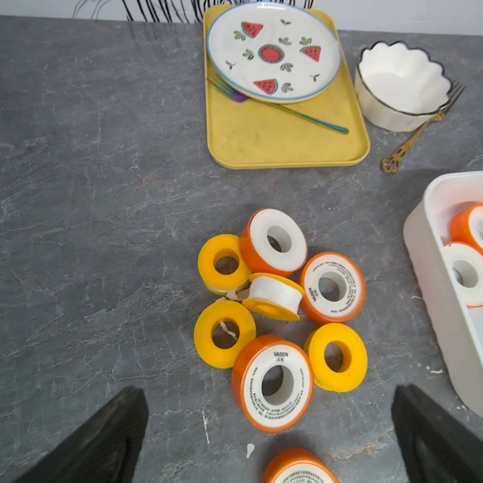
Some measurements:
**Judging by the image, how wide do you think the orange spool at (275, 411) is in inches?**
3.0 inches

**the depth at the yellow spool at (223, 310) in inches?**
10.4 inches

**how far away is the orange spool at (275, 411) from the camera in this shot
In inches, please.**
9.1 inches

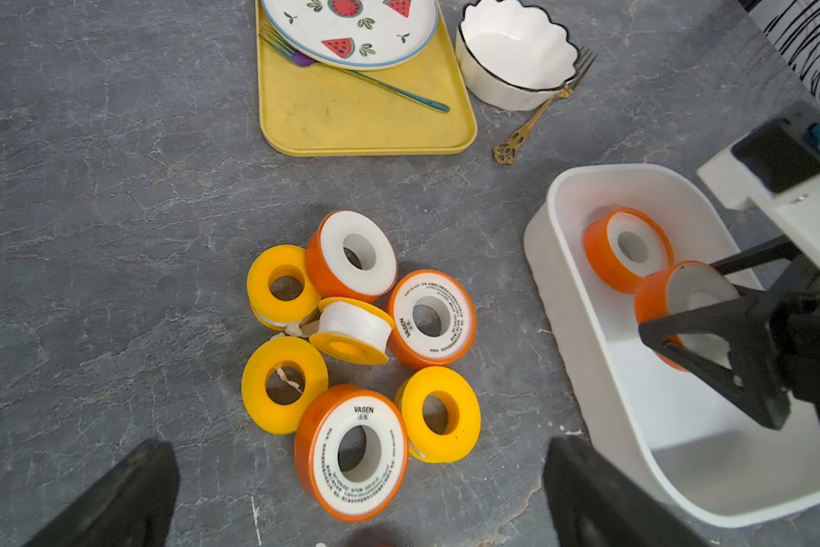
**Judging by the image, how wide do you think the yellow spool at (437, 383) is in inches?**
2.2 inches

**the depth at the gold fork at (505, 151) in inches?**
16.9 inches

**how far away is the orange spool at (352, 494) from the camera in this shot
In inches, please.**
9.8 inches

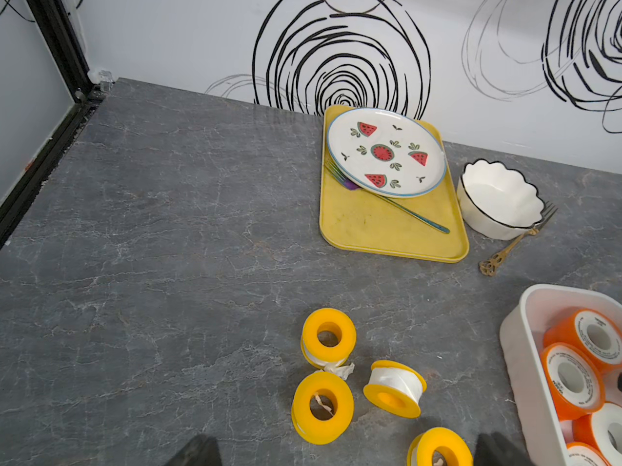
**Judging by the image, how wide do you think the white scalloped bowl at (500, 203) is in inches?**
5.2 inches

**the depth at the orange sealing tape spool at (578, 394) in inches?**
13.5 inches

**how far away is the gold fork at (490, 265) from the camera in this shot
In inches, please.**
18.9 inches

